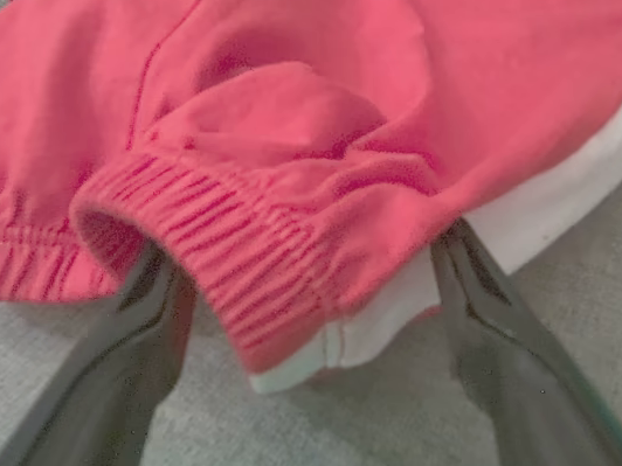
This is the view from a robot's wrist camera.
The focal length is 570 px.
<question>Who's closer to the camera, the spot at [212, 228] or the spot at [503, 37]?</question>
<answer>spot at [212, 228]</answer>
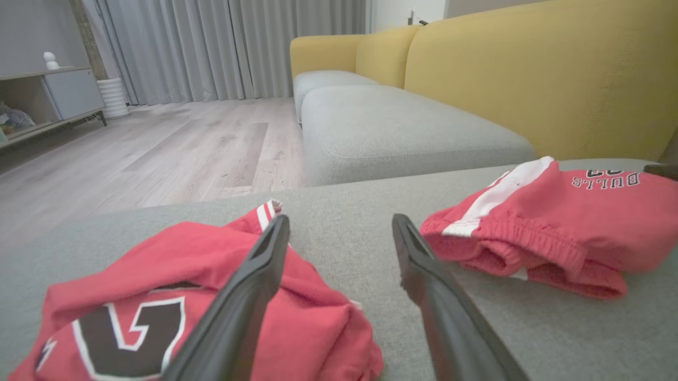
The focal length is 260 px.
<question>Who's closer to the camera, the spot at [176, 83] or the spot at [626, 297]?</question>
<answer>spot at [626, 297]</answer>
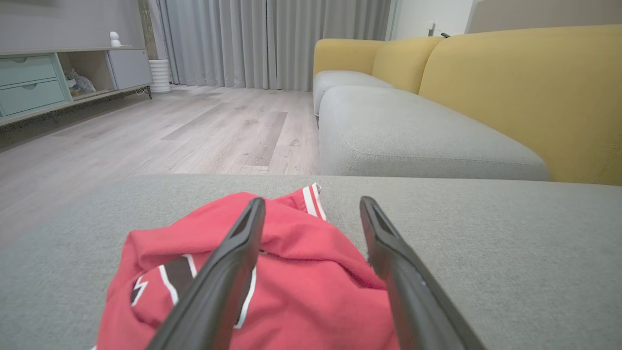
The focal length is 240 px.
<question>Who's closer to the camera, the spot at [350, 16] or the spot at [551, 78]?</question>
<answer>spot at [551, 78]</answer>
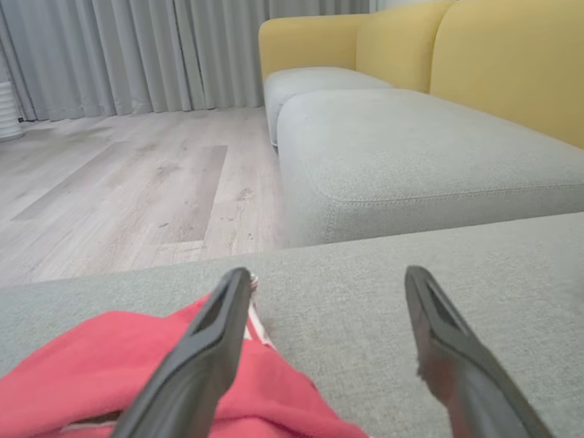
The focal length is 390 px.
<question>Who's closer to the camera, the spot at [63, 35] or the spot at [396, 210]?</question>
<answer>spot at [396, 210]</answer>
